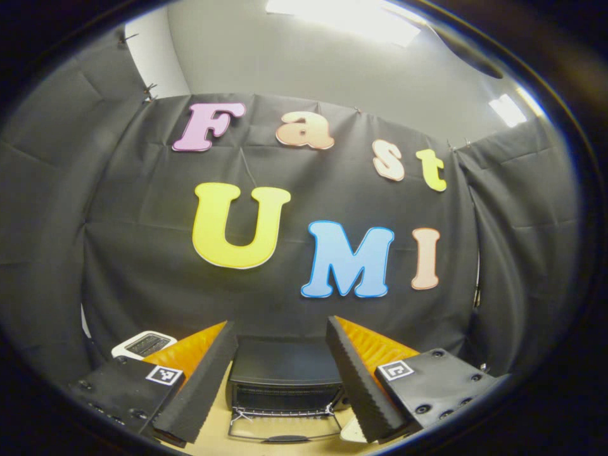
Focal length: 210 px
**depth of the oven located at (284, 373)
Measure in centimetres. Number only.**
34.9

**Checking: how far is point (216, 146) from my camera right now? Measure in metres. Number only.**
0.725

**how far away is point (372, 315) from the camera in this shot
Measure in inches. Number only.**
28.1

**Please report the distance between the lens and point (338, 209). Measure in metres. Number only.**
0.770

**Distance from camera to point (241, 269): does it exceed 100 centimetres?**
no

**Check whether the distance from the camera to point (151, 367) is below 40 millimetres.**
no

